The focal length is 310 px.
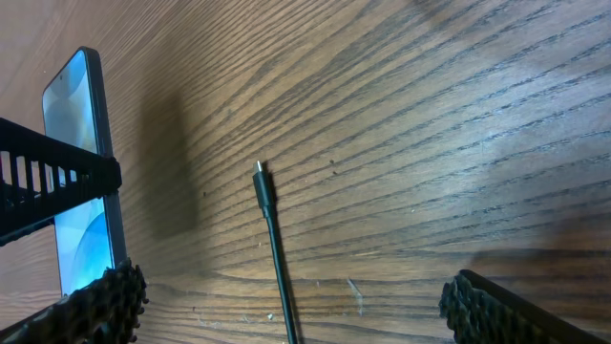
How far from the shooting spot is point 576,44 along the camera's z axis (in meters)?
0.10

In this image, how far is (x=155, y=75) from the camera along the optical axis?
264 mm

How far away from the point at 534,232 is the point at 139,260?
0.28m

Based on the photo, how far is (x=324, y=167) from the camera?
16.2 cm

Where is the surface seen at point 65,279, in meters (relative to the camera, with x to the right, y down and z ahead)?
(-0.145, 0.067, 0.188)

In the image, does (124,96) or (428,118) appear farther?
(124,96)

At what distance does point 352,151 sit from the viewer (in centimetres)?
15.2

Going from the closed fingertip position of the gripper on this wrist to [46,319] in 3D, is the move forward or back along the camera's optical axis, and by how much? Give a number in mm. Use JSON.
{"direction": "back", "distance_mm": 33}

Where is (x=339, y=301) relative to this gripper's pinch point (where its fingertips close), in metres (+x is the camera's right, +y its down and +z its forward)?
(0.018, 0.030, 0.058)

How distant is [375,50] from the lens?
0.15m

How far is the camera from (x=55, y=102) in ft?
0.65

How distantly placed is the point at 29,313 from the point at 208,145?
454mm

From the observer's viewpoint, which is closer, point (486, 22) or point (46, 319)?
point (46, 319)

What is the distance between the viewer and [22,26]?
0.48 m

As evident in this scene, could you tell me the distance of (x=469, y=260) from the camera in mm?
121

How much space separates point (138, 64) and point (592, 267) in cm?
33.1

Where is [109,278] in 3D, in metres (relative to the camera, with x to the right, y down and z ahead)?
(-0.050, 0.028, 0.079)

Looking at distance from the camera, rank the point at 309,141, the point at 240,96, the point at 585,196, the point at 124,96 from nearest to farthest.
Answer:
the point at 585,196
the point at 309,141
the point at 240,96
the point at 124,96

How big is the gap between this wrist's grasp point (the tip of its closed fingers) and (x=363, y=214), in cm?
6.2

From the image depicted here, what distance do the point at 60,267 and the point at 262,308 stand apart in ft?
0.42

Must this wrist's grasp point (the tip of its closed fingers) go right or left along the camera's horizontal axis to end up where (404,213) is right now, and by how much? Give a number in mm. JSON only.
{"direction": "right", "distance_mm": 45}

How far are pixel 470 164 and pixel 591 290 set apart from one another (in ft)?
0.18

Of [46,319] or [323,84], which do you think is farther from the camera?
[323,84]

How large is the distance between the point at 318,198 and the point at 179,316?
153 mm

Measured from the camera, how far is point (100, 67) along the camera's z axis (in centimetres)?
18.1

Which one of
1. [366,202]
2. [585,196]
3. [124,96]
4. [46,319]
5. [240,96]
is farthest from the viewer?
[124,96]

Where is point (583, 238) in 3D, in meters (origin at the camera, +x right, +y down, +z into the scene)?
(0.093, 0.023, 0.102)
